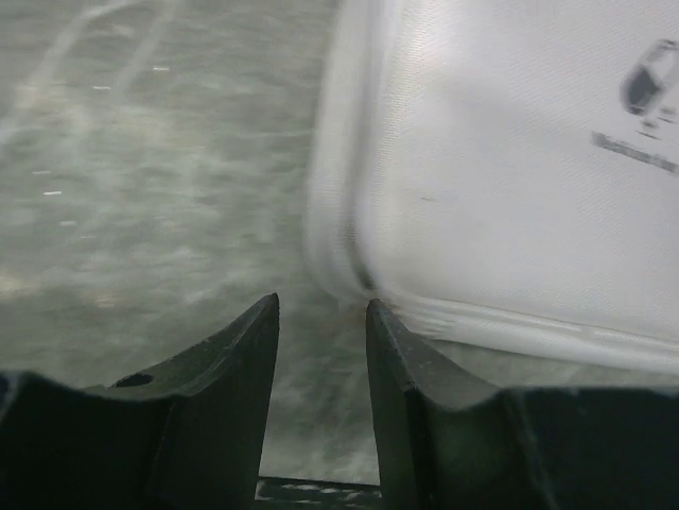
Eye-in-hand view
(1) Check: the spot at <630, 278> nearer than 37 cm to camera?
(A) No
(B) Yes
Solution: B
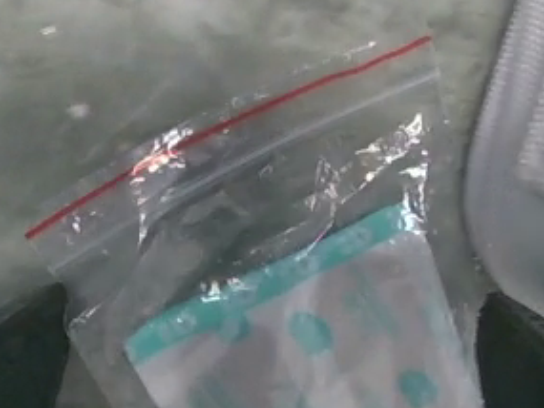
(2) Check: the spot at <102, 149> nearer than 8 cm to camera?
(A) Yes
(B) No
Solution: B
